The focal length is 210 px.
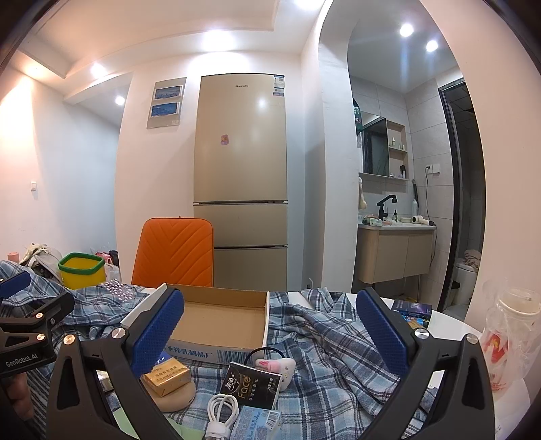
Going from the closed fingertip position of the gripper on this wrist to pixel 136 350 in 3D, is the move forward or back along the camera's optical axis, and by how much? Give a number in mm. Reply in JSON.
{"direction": "back", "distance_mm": 75}

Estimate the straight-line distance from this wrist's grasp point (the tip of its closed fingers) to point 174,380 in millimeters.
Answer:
180

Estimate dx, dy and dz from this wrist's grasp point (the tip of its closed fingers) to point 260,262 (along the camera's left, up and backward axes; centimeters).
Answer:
(5.6, -15.6, -102.2)

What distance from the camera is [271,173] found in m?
1.10

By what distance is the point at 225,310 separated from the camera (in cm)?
40.3

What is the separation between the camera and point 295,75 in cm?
152.1

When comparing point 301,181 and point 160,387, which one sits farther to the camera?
point 301,181

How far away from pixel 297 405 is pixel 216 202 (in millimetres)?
1026

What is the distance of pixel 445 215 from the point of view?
1342mm

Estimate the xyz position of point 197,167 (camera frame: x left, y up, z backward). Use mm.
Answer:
(397, 332, -1053)

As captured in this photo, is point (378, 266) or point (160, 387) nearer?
point (160, 387)

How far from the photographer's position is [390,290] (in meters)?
1.83

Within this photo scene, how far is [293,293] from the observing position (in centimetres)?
52.1

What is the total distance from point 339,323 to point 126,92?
2964mm

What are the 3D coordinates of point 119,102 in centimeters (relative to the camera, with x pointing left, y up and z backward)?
(205.7, 171.5, -188.0)

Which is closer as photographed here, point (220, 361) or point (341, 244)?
point (220, 361)

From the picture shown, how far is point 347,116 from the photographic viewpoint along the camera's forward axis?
3.875ft

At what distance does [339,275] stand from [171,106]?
1.90m

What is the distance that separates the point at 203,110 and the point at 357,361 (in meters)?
1.27

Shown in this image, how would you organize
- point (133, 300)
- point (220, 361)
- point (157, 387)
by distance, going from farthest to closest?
1. point (133, 300)
2. point (220, 361)
3. point (157, 387)

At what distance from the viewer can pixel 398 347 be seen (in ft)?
0.19

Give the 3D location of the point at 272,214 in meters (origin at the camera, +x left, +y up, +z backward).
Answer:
(-0.009, 0.077, -1.129)

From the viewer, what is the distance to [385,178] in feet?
5.57

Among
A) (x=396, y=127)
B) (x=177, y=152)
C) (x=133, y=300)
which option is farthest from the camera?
(x=396, y=127)

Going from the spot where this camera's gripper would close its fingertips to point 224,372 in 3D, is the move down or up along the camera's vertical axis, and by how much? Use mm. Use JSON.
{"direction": "down", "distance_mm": 153}

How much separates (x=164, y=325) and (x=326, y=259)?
1.27 m

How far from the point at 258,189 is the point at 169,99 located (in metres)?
1.27
